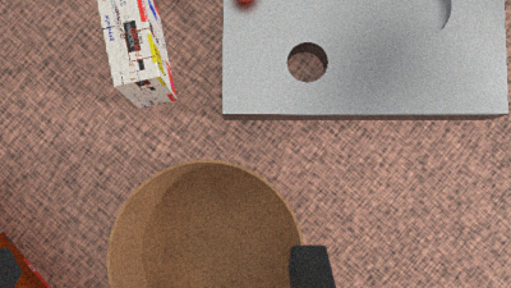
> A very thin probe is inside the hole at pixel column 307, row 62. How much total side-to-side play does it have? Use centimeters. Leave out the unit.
3.1
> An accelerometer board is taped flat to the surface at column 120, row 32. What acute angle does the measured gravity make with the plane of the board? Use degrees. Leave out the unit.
90
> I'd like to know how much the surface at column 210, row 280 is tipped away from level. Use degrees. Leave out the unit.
0
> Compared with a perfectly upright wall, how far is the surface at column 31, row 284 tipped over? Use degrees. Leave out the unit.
0
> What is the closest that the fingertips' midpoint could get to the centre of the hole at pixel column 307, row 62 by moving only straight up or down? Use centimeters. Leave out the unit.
14.1
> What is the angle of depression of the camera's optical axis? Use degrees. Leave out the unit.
81
